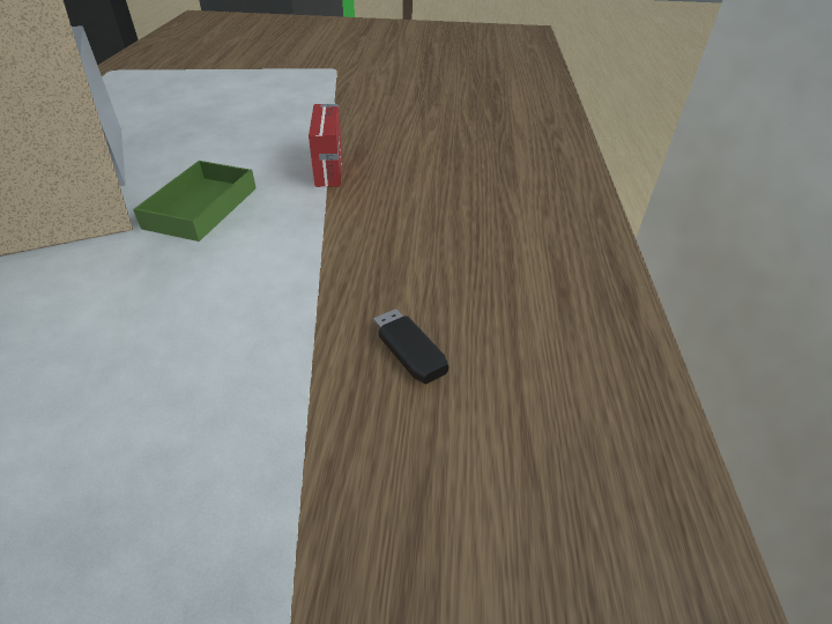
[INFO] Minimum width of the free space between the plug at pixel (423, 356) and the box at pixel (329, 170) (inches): 5.7 inches
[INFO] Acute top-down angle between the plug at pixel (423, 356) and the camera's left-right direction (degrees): 57 deg
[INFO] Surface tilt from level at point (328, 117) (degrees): 0 deg
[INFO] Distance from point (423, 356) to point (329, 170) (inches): 7.3 inches
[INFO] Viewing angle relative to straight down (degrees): 47 deg
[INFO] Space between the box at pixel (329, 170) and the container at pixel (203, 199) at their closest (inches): 1.6 inches
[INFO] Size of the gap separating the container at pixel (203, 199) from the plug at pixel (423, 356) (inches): 5.3 inches
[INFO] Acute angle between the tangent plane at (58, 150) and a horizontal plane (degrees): 52 deg
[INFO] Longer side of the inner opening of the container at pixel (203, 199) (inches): 2.6 inches
